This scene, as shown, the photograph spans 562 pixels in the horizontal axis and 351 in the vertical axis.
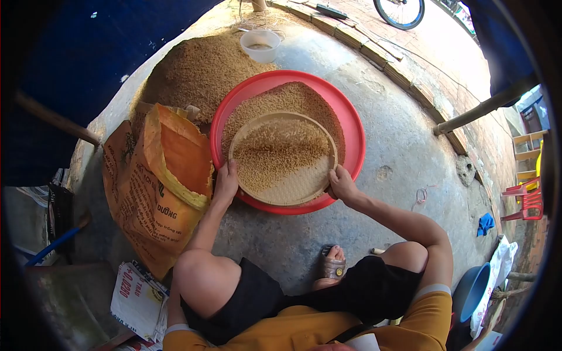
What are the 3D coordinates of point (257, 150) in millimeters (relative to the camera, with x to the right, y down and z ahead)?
(-53, -59, 440)

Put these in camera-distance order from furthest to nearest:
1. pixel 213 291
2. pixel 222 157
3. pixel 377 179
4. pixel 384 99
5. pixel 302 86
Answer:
pixel 384 99 → pixel 377 179 → pixel 302 86 → pixel 222 157 → pixel 213 291

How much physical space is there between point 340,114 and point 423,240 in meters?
0.477

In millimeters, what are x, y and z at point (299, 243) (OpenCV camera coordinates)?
(68, 231, 573)

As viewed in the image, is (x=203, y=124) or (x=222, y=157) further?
(x=203, y=124)

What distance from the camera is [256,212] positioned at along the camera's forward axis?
23.22 inches

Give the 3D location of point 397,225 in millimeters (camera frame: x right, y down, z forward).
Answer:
(244, 105, 304)

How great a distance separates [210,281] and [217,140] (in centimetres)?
39.7

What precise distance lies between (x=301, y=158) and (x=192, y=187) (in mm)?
380

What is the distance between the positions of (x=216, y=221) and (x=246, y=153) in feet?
0.593

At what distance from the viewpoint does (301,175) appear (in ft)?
1.429

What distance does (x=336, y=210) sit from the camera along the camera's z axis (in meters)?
0.594

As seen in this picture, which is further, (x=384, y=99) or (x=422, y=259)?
(x=384, y=99)

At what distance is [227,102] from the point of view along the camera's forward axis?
0.502 m

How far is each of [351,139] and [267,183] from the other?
320mm

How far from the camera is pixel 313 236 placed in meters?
0.579

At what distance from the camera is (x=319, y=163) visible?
0.448 m

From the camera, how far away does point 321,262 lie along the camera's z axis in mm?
540

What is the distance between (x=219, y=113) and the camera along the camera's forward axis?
500mm

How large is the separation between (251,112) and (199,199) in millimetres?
305

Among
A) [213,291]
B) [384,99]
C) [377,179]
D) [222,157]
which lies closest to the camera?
[213,291]

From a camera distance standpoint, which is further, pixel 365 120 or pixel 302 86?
pixel 365 120

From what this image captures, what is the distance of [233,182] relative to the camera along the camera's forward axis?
0.385m
